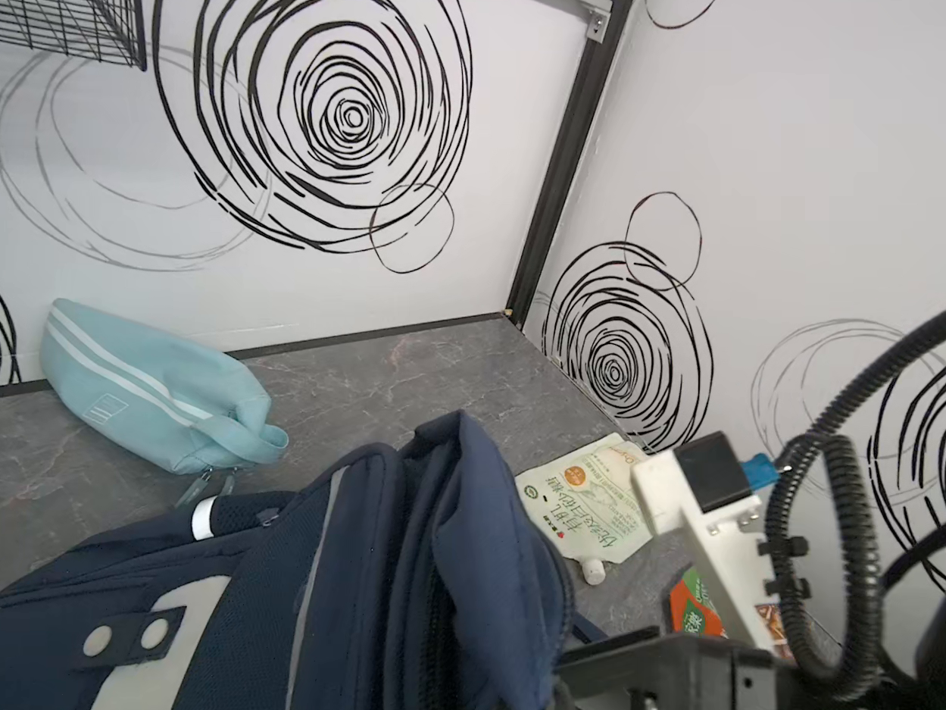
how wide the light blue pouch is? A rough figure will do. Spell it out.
ten centimetres

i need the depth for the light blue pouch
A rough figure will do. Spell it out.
forty-six centimetres

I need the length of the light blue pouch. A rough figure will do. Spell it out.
twenty-three centimetres

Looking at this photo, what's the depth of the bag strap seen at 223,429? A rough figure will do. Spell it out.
forty-two centimetres

